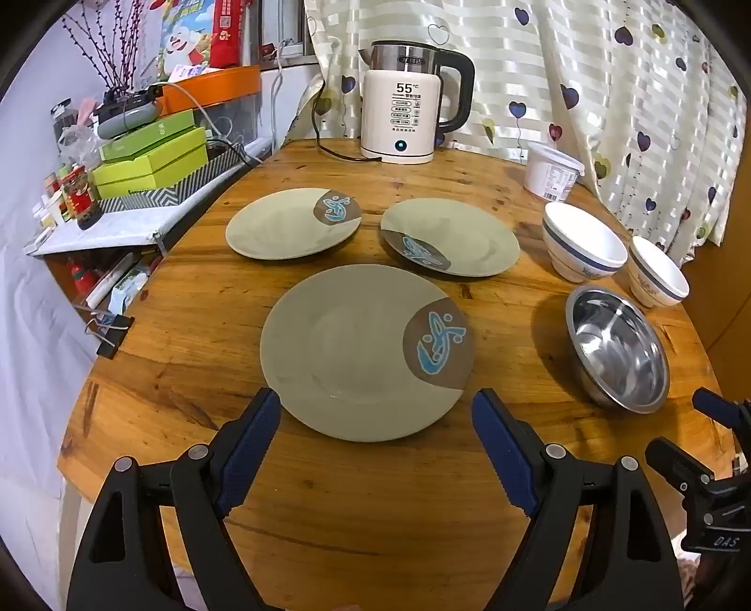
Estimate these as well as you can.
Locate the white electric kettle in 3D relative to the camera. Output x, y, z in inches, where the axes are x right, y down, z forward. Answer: (1.9, -14.8, 14.3)
